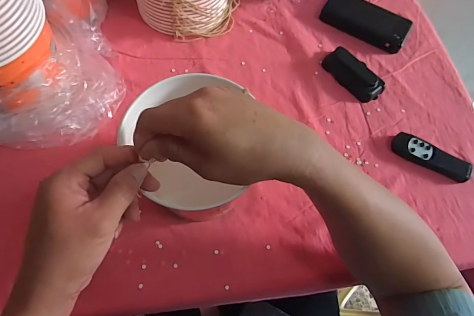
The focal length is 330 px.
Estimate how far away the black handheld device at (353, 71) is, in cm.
55.6
